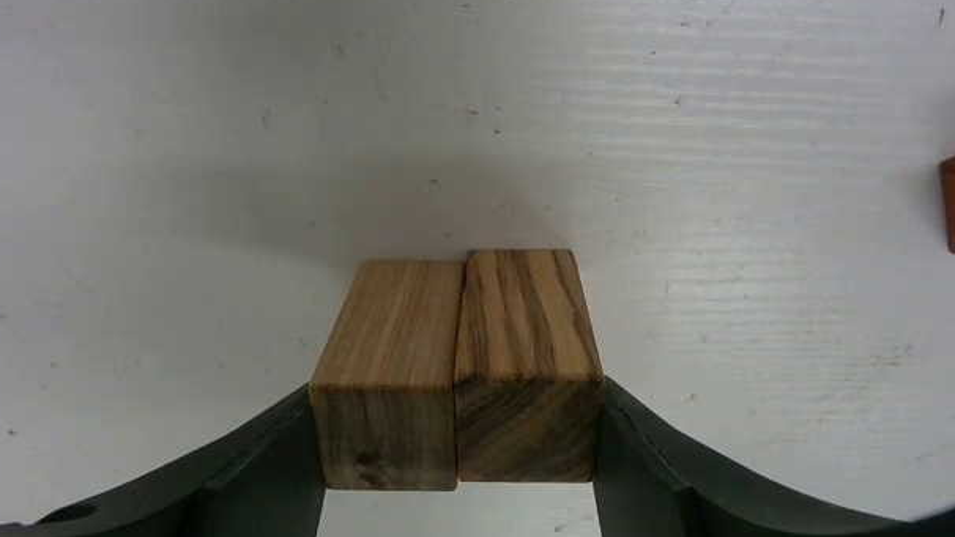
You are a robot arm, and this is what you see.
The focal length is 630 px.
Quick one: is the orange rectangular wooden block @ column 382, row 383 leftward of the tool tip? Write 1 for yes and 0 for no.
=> 1
